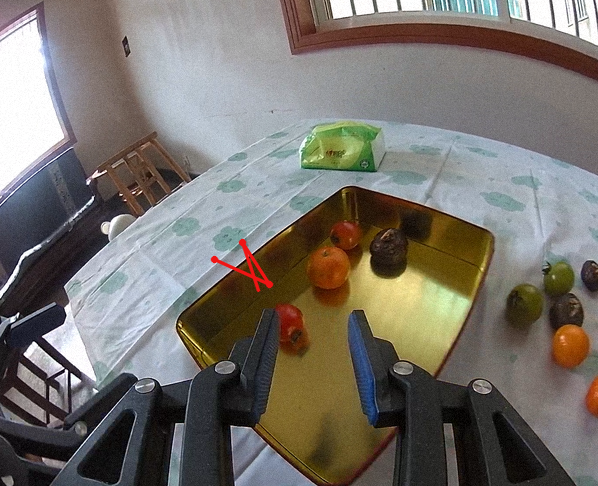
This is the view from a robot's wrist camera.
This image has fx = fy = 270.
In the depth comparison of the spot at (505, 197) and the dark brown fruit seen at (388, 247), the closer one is the dark brown fruit seen at (388, 247).
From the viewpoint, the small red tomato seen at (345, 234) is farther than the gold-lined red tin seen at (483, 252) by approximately 0.063 meters.
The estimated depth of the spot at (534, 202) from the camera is 0.280 meters.
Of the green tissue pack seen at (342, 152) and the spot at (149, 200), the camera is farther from the spot at (149, 200).
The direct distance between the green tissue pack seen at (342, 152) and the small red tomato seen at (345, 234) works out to 0.203 meters.
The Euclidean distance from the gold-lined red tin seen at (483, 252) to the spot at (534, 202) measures 0.200 meters.
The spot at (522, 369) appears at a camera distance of 0.140 meters.
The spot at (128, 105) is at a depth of 2.124 meters.
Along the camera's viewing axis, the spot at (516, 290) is 0.169 meters out.
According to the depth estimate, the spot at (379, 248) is 0.254 meters from the camera.
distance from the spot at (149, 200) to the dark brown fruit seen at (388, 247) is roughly 1.372 meters
